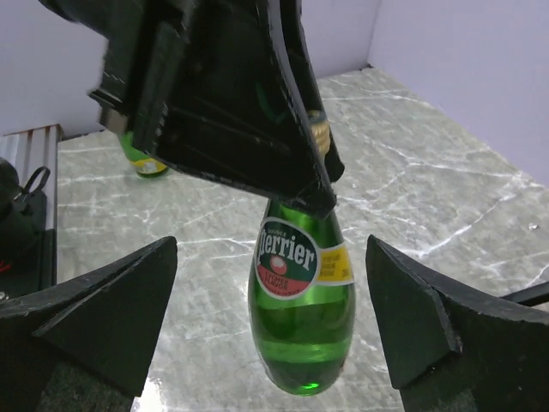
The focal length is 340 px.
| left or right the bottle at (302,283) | right |
